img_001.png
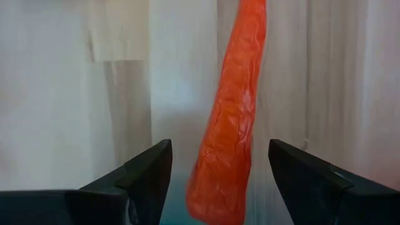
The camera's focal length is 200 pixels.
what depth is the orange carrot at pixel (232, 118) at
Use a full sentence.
The orange carrot at pixel (232, 118) is at a depth of 9.5 centimetres.
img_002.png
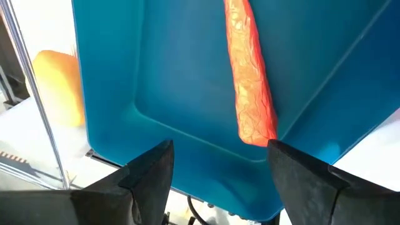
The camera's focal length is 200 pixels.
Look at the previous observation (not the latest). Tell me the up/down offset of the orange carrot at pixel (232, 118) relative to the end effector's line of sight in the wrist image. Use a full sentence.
The TCP, moving up or down in the tool frame to center on the orange carrot at pixel (232, 118), needs to go 2.1 centimetres up.
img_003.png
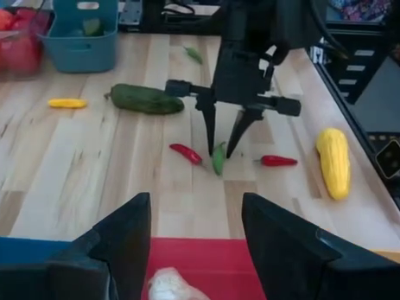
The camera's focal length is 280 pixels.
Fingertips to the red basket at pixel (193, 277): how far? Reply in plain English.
Straight-line range from the fingertips to the red basket at pixel (193, 277): 21.6 centimetres.
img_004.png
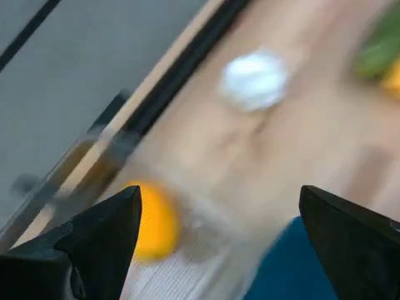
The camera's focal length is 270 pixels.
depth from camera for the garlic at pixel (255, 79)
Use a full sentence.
Relative to the camera, the garlic at pixel (255, 79) sits at a depth of 25.5 centimetres.
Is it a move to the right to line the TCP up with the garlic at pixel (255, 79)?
yes
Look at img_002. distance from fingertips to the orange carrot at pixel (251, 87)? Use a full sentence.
The straight-line distance between the gripper tips and the orange carrot at pixel (251, 87) is 6.9 centimetres.
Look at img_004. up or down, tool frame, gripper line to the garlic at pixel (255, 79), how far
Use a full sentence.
To line the gripper up with the garlic at pixel (255, 79) in its own frame, it must move 3.4 centimetres up.
